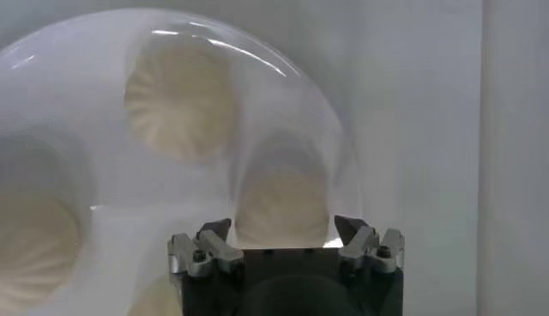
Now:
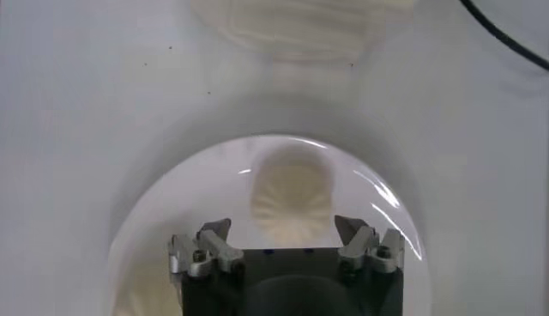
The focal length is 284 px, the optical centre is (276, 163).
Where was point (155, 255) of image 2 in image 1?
[3, 180]
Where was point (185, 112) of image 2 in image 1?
out of view
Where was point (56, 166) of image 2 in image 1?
out of view
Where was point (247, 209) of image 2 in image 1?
[131, 115]
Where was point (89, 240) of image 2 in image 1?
out of view
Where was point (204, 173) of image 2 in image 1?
[58, 63]
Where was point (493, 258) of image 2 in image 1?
[429, 162]
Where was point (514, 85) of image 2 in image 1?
out of view
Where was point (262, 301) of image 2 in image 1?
on the gripper
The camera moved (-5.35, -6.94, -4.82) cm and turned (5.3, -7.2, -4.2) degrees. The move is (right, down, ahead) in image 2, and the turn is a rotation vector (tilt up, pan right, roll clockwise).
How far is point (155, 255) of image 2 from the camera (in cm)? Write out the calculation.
In image 1: (3, 180)
Lens distortion: small
Without the rotation = (3, 180) rotated by (-5.3, 7.2, 4.2) degrees = (62, 187)
Parallax in x = 62 - 155 = -93 px
Pixels from centre = 62 - 276 = -214 px
Depth = (focal length × move right - pixels from centre × move ahead) / parallax = (284 × (-5.35) - (-214) × (-4.82)) / (-93) = (-1519.4 - 1031.48) / (-93) = -2550.88 / (-93) = 27.4 cm
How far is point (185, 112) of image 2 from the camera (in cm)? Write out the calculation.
In image 1: out of view, so can't triangulate
Depth by eye ≈ 28.4 cm
